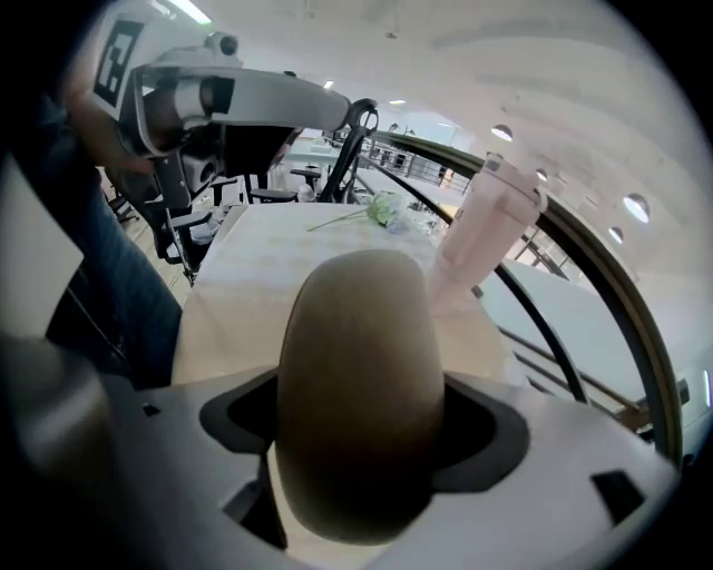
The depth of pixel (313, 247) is 37.6cm.
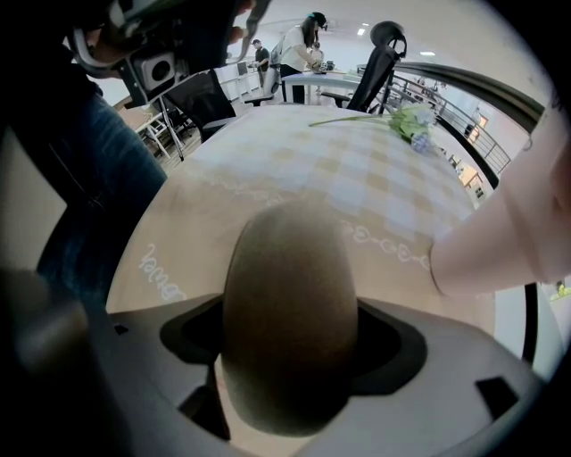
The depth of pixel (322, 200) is 15.6cm.
